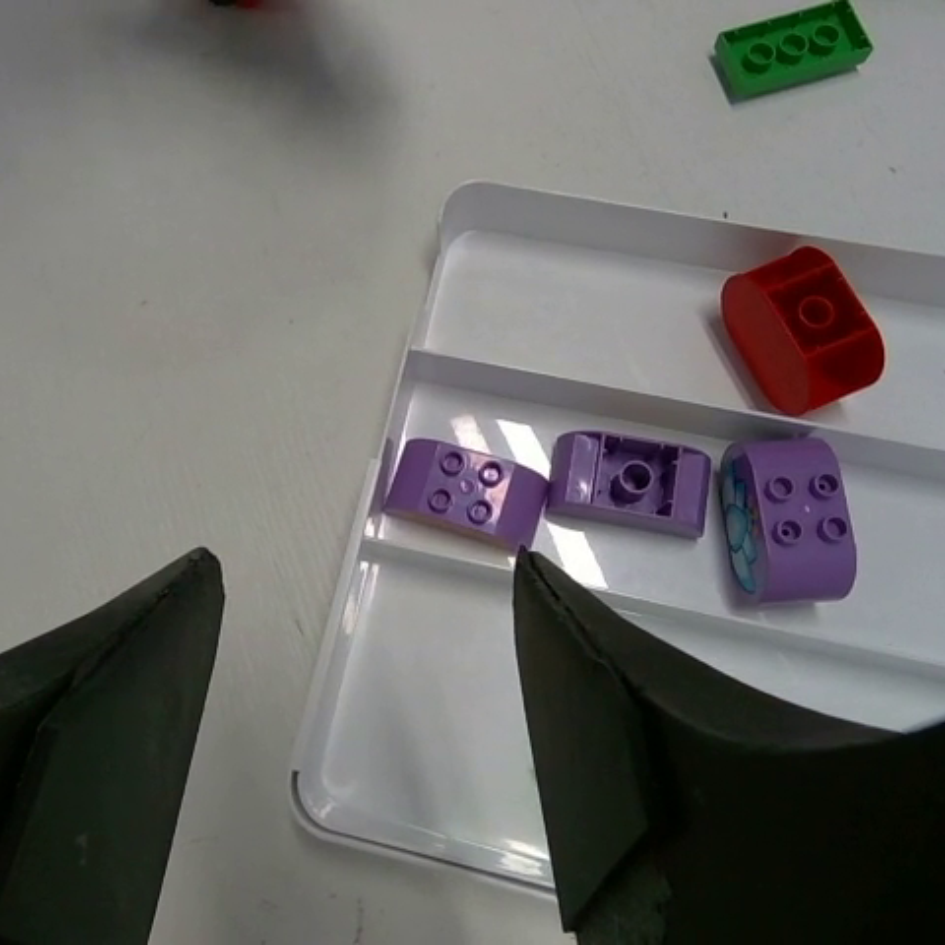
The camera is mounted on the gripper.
[INFO] the white tray located at (569, 314) left/right of gripper: right
[INFO] fingertip-to-green lego lateral offset (cm): 20.2 right
[INFO] the white tray located at (569, 314) distance from lens (cm): 34.6
[INFO] depth of the green lego (cm): 36.4
